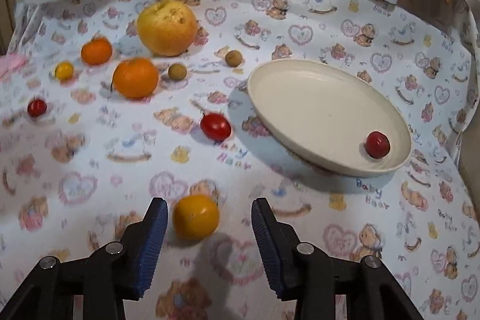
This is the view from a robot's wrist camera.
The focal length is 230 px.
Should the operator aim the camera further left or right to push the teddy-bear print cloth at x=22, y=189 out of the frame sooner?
Right
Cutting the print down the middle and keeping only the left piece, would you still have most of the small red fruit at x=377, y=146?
No
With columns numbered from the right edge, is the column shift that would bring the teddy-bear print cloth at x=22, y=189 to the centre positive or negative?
Negative
